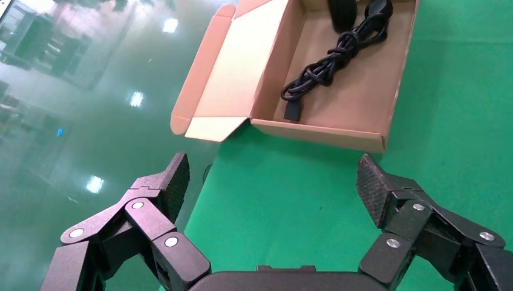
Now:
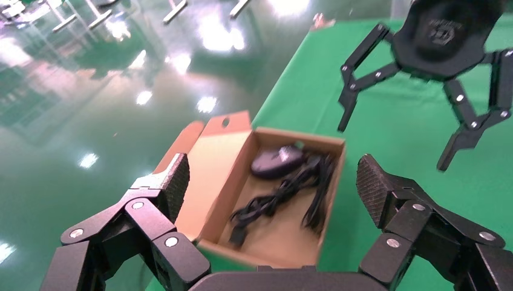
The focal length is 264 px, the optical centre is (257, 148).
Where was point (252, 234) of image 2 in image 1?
[309, 108]
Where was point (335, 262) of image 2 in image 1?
[415, 123]
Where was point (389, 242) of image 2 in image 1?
on the gripper
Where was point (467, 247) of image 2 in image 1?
on the gripper
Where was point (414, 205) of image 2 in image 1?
on the gripper
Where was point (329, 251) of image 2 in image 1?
[406, 111]
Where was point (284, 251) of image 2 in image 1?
[349, 119]
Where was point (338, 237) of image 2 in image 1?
[417, 95]
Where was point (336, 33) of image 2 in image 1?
out of view
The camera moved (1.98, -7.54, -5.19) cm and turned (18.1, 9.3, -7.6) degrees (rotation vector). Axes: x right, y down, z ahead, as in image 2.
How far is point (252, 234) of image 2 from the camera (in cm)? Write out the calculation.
Same point in image 1: (309, 108)
Lens distortion: small
Without the rotation = (309, 108) rotated by (-18.1, -9.3, 7.6) degrees = (265, 196)
Disparity in y = 196 - 234 = -38 px
Pixels from centre = 196 - 148 = 48 px
Depth = (focal length * move down - pixels from centre * move ahead) / disparity = (264 * (-7.54) - 48 * (-5.19)) / (-38) = (-1990.56 - (-249.12)) / (-38) = -1741.44 / (-38) = 45.8 cm
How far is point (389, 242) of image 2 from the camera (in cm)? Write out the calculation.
Same point in image 1: it moves with the camera, so can't triangulate
Estimated depth ~ 8.4 cm
